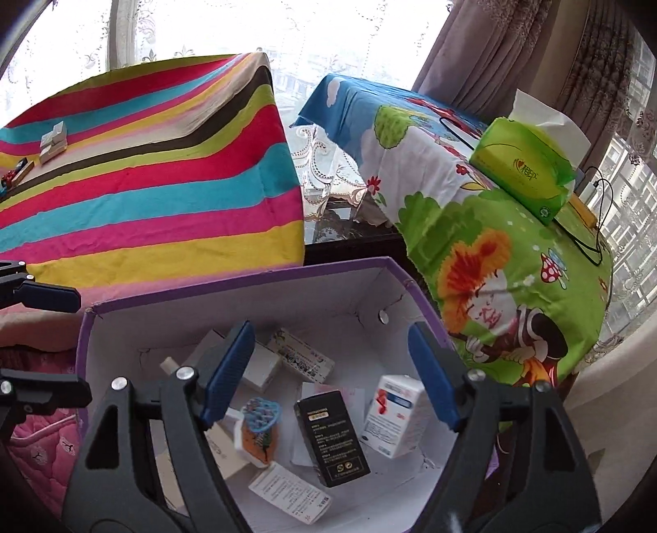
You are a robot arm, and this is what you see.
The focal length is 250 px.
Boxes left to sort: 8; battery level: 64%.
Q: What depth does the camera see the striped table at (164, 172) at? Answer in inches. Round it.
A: From where the picture was taken, the striped table at (164, 172) is about 11 inches away.
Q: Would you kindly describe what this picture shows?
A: Dark gripper jaws with blue tips reach over an open bin holding several small boxes, with a brightly striped cloth, a cartoon-print cloth and a green tissue pack near curtained windows behind it.
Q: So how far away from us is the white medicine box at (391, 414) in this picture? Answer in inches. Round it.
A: The distance between the lens and the white medicine box at (391, 414) is 6 inches.
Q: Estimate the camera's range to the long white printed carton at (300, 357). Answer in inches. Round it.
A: From the viewpoint of this photo, the long white printed carton at (300, 357) is 10 inches away.
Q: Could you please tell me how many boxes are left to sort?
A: 8 boxes.
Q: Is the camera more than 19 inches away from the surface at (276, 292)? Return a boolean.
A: false
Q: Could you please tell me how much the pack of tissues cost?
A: I'm sorry, but the photo doesn't show what the tissues cost, so I can't tell.
